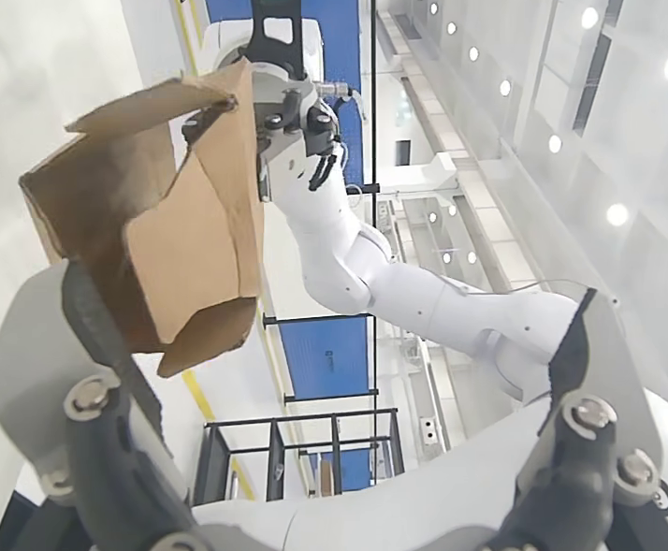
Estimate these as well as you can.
Input: Could you work out the distance between point column 565, row 56 and point column 457, row 400 in m?
Output: 4.31
Input: Order point column 506, row 471 and point column 583, row 81 by distance to the camera: which is closest?
Output: point column 506, row 471
Input: Straight-line distance, point column 407, row 18 to point column 499, row 103 in m?
Output: 2.54
Input: I'm trying to figure out if point column 631, row 50 or point column 407, row 18 is closer to the camera. Which?
Output: point column 631, row 50
Input: Camera-wise, point column 499, row 103 or point column 457, row 400, which is closer?
Output: point column 457, row 400
Input: Point column 565, row 56 — depth in m?
Output: 5.11
Input: How far is point column 506, row 471 to point column 583, row 81 in m?
Output: 5.84
